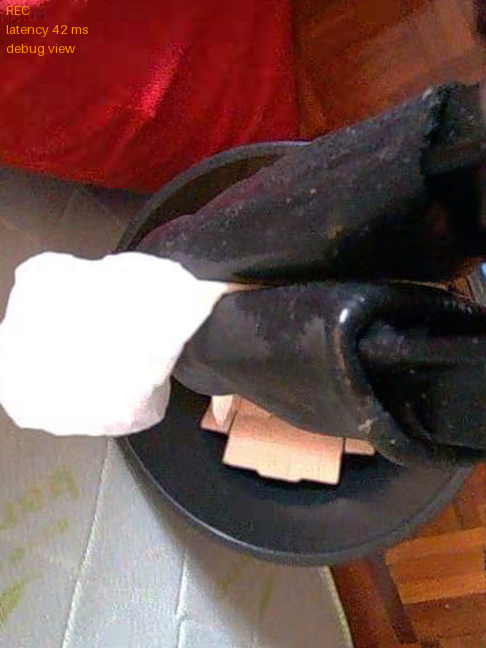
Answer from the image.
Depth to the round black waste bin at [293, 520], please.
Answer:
418mm, roughly.
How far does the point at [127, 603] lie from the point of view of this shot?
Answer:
Its depth is about 381mm.
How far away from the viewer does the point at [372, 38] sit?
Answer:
Close to 609mm.
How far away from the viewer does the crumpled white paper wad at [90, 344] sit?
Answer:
Around 70mm.
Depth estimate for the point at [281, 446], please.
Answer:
It's about 476mm away.
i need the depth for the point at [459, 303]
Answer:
62mm from the camera.
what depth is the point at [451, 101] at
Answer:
It's roughly 62mm from the lens.
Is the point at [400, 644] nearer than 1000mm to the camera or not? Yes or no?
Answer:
yes
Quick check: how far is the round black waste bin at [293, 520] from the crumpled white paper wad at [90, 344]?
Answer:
I get 384mm.
